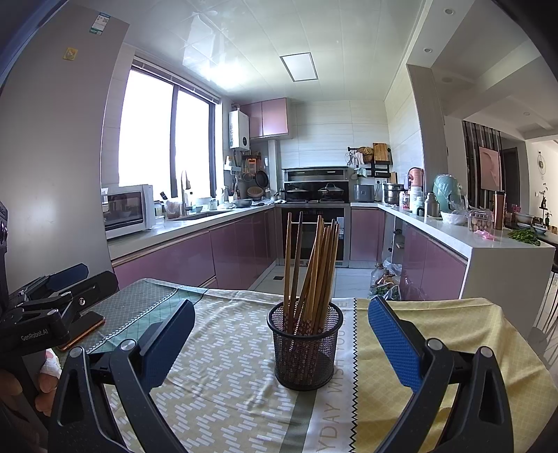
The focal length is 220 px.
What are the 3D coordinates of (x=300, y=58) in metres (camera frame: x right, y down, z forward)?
(0.200, -1.755, 1.493)

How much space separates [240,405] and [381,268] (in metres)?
1.754

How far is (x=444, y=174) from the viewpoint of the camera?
54.67 inches

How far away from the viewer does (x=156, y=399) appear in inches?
7.24

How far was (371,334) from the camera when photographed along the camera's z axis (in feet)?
1.027

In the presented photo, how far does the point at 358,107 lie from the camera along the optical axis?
97.40 inches

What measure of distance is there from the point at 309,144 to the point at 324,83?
0.943 meters

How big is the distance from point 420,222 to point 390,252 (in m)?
0.907

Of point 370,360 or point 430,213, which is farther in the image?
point 430,213

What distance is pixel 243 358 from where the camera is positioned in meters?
0.284

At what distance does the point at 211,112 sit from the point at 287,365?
2843 millimetres

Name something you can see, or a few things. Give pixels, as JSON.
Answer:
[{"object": "mesh cup", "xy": [304, 347]}]

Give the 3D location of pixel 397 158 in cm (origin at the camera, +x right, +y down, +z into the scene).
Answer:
(147.1, -103.6, 225.8)

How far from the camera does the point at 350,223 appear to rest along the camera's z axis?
2381 mm

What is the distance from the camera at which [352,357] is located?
0.269 metres

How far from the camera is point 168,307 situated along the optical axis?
42.3cm

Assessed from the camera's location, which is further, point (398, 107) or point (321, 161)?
point (321, 161)

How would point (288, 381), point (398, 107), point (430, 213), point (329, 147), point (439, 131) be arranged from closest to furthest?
point (288, 381) → point (430, 213) → point (439, 131) → point (398, 107) → point (329, 147)
